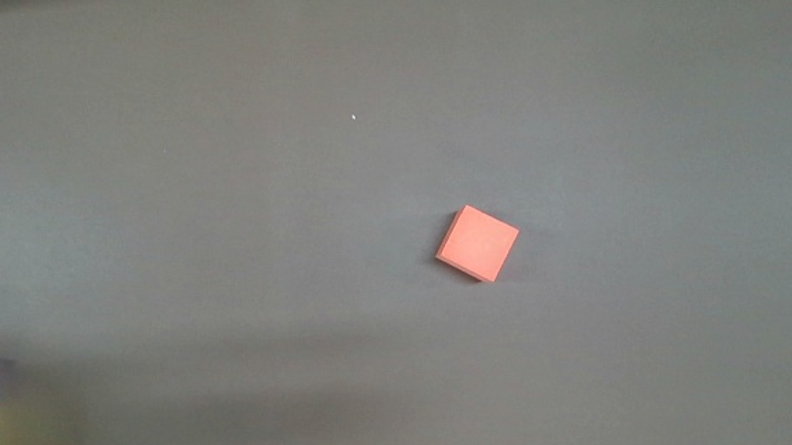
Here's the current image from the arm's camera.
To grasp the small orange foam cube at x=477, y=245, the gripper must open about 0.065 metres.
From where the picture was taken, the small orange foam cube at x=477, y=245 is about 0.552 metres away.
